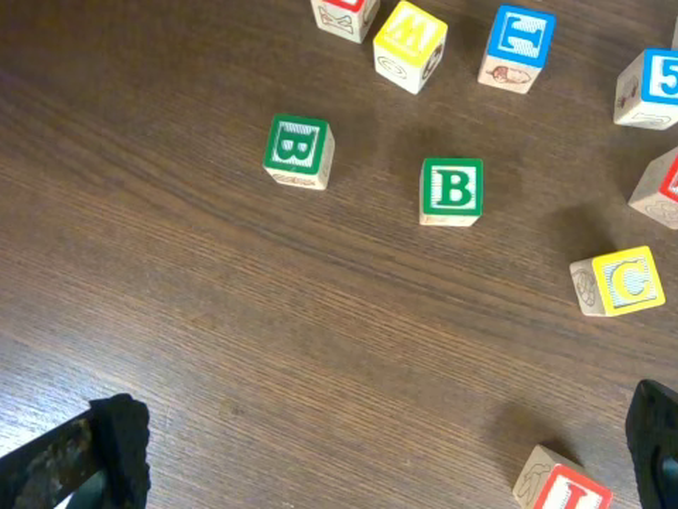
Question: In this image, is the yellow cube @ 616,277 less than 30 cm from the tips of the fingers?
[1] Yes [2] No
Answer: [1] Yes

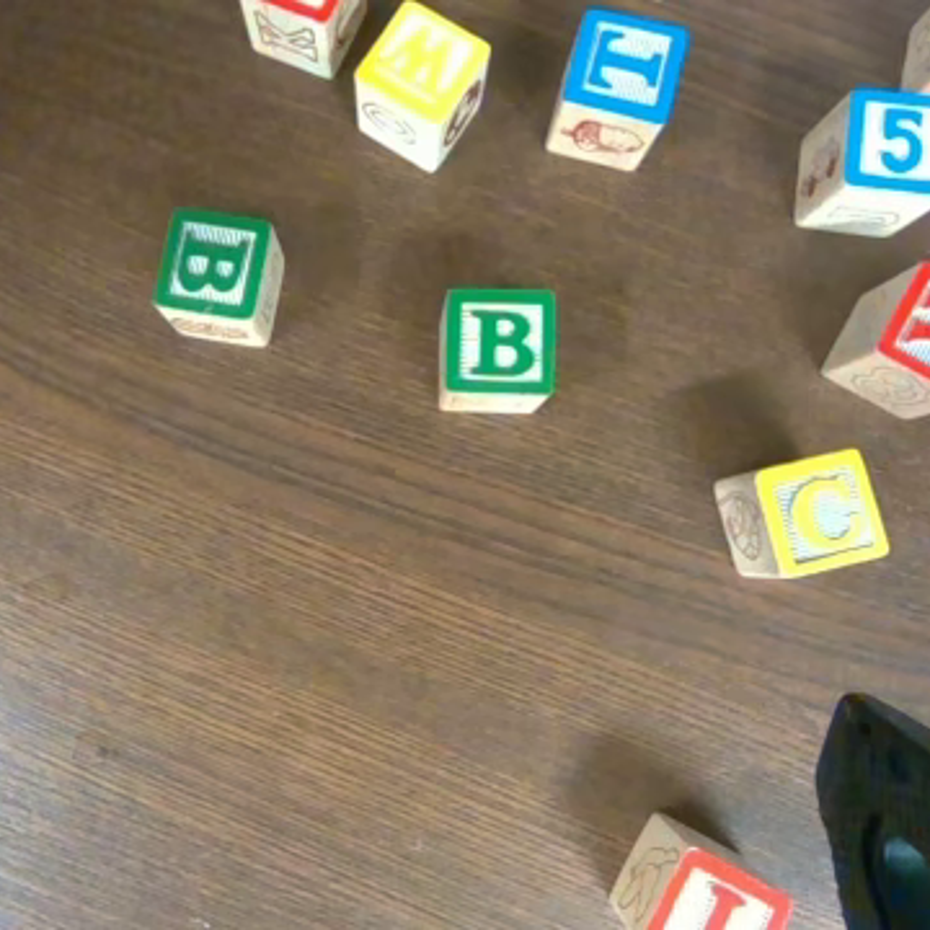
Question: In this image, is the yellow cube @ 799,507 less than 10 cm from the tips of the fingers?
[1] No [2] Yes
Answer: [1] No

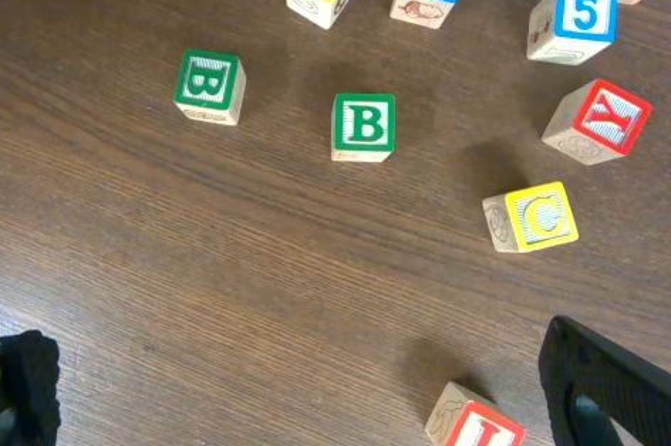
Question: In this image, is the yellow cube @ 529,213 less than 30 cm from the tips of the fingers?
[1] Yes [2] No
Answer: [1] Yes

